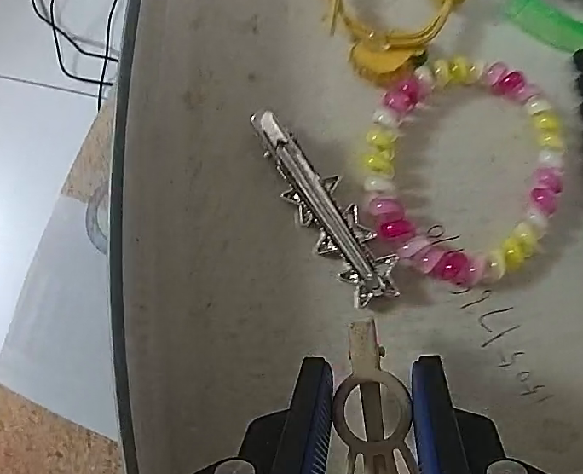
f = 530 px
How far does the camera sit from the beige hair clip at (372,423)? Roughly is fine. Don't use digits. twelve centimetres
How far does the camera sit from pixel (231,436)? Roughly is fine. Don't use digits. fourteen centimetres
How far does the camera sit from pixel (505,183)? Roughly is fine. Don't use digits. sixteen centimetres
